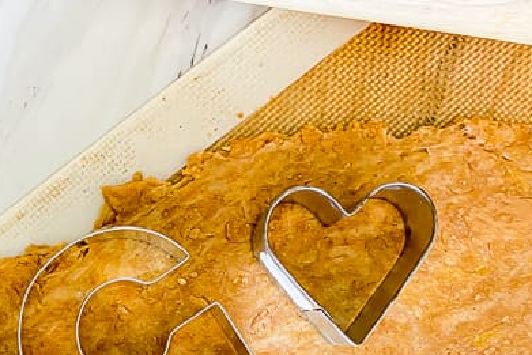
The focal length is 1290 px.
**In three-dimensional space, how far apart are the heart cookie cutter at pixel (331,215) and the metal cookie cutter at pixel (108,354)? [metres] Number only.**
0.096

**Would you mind estimating how wide the heart cookie cutter at pixel (331,215) is? [metres] Number only.**
0.061

